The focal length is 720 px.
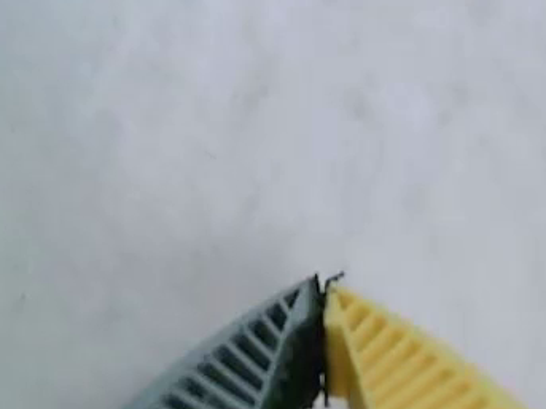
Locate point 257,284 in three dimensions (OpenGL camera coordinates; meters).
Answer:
(-0.003, -0.017, -0.157)

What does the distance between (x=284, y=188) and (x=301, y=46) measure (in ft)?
0.120

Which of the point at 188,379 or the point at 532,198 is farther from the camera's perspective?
the point at 532,198

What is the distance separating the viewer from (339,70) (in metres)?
0.170

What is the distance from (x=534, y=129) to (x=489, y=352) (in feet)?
0.171

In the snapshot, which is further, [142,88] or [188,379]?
[142,88]

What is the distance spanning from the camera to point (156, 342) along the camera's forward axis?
0.156m

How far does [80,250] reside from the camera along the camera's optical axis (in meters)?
0.164

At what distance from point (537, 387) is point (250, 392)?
0.236 ft

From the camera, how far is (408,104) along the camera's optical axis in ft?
0.543

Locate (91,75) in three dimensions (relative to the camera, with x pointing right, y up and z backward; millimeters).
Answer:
(-43, 31, -177)

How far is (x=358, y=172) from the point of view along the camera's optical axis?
0.162 metres

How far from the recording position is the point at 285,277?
157 millimetres

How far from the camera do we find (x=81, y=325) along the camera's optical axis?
159mm

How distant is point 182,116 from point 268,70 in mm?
23

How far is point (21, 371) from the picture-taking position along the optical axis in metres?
0.158

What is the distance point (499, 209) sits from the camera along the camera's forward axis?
0.511 feet

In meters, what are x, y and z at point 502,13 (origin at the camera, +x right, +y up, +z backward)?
(0.056, 0.047, -0.170)

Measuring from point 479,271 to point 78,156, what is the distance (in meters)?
0.094

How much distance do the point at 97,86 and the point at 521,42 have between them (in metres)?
0.102

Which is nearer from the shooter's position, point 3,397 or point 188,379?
point 188,379
